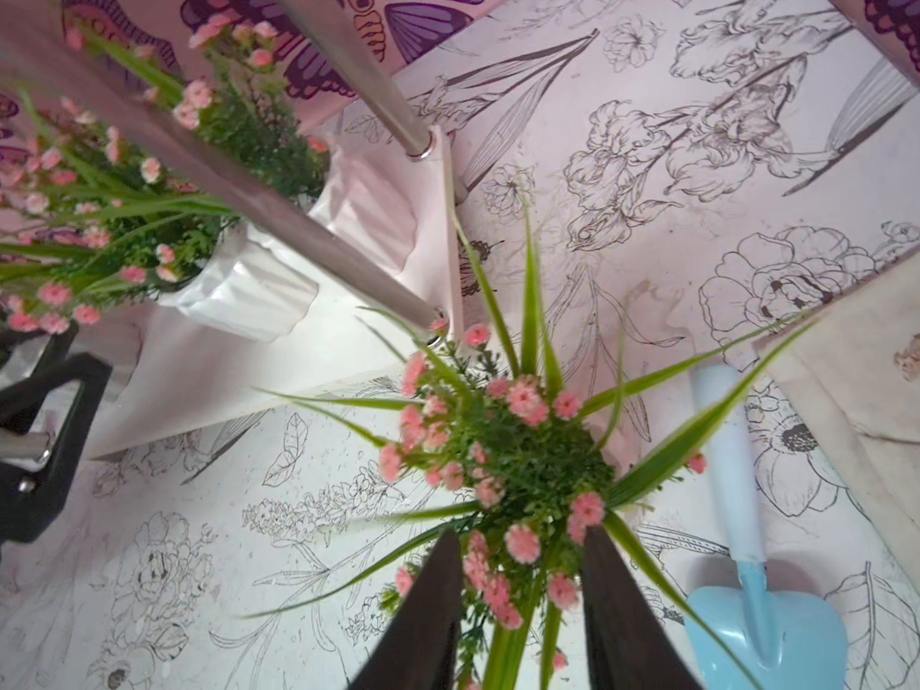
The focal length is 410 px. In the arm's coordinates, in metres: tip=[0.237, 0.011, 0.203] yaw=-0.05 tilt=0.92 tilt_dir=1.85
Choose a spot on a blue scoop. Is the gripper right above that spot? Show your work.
Blue scoop: at (782, 630)
Spot straight below the gripper: (638, 521)
Gap right in the image ≈ 0.067 m
Gap up in the image ≈ -0.044 m
Image right, in the arm's axes = (cos(yaw), sin(yaw)) = (cos(-0.05), sin(-0.05)) = (0.999, -0.050)
Image up, in the arm's axes = (-sin(yaw), cos(yaw)) = (0.050, 0.999)
Move = gap right × image right + gap up × image up = 0.067 × (0.999, -0.050) + (-0.044) × (0.050, 0.999) = (0.065, -0.047) m
Target = tip + move = (0.237, 0.011) + (0.065, -0.047) = (0.302, -0.036) m
Distance to move = √(0.065² + (-0.047)²) = 0.080 m
Lined up (within 0.02 m)? 0.080 ≥ 0.02, so no
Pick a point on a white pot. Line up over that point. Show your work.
White pot: at (249, 295)
Spot straight below the gripper: (638, 521)
Gap right in the image ≈ -0.246 m
Gap up in the image ≈ 0.139 m
Image right, in the arm's axes = (cos(yaw), sin(yaw)) = (cos(-0.05), sin(-0.05)) = (0.999, -0.050)
Image up, in the arm's axes = (-sin(yaw), cos(yaw)) = (0.050, 0.999)
Move = gap right × image right + gap up × image up = -0.246 × (0.999, -0.050) + 0.139 × (0.050, 0.999) = (-0.239, 0.151) m
Target = tip + move = (0.237, 0.011) + (-0.239, 0.151) = (-0.002, 0.162) m
Distance to move = √((-0.239)² + 0.151²) = 0.283 m
Lined up already (within 0.02 m)? 0.283 ≥ 0.02, so no
